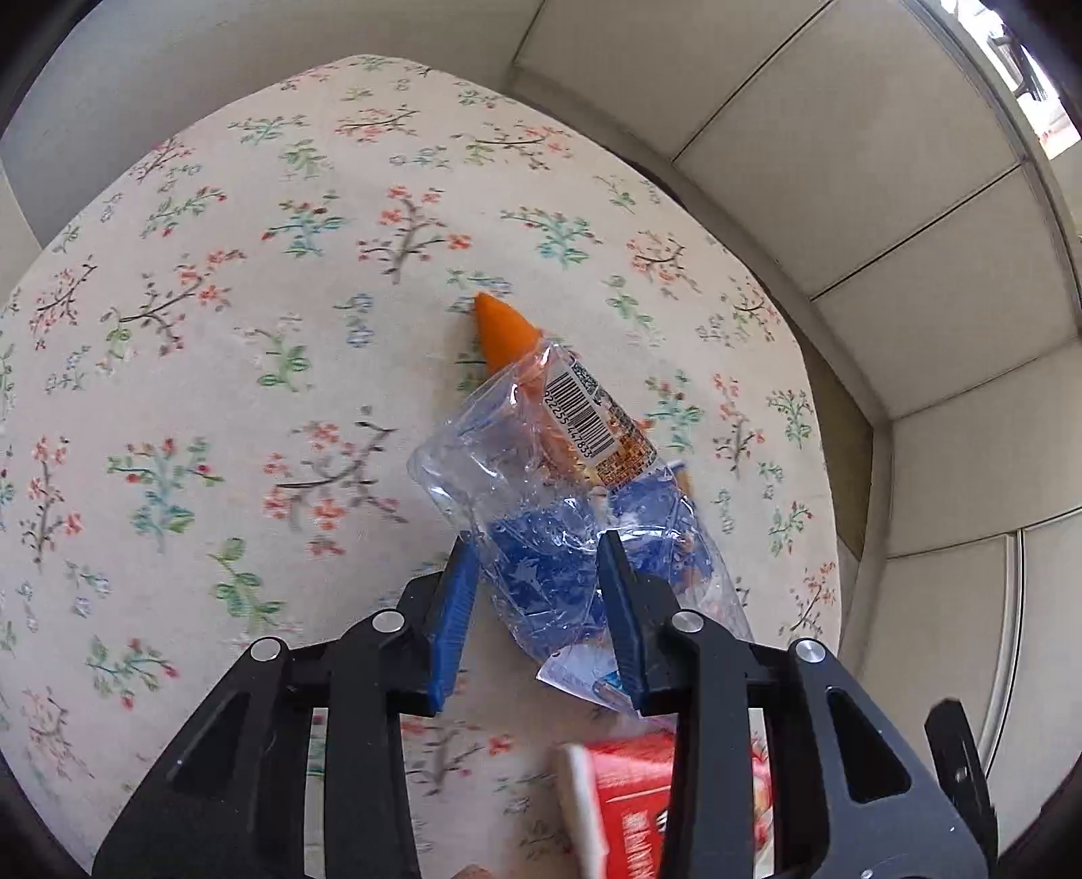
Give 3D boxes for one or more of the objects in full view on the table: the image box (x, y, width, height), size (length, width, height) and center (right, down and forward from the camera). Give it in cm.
orange carrot: [475, 292, 67, 82], [3.5, 2.1, 2.1], [-1.6, -4.4, 16.7] cm

